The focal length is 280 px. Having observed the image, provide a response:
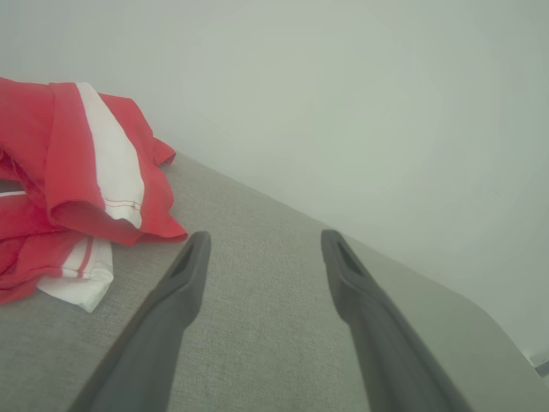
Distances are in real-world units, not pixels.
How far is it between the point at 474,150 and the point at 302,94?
1.474 ft

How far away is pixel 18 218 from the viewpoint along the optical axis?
186 millimetres

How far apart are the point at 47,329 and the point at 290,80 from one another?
589 mm

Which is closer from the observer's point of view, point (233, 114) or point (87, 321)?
point (87, 321)

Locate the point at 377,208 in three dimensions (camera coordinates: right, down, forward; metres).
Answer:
(0.275, 0.007, 0.755)

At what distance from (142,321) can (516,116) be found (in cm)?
87.7

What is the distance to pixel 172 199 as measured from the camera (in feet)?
0.999

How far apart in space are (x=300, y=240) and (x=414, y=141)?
1.423ft

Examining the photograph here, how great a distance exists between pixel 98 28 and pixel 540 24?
902 mm

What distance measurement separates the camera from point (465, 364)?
0.413 meters

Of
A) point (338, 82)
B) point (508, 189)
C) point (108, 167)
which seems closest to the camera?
point (108, 167)

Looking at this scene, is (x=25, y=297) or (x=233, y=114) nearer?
(x=25, y=297)

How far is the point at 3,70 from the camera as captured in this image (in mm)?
585

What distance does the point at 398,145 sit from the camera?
26.82 inches

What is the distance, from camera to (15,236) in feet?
0.600

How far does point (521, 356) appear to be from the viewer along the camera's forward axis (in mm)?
600

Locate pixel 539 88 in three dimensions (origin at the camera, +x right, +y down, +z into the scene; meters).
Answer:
(0.603, -0.269, 0.624)

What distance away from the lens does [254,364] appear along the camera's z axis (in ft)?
0.760

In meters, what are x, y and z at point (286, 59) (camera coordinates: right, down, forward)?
(0.024, -0.304, 0.591)

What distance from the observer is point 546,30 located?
0.569m

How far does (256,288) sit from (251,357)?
78 mm

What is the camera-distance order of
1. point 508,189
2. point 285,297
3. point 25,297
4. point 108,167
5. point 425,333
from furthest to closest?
point 508,189 → point 425,333 → point 285,297 → point 108,167 → point 25,297

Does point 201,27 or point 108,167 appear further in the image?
point 201,27
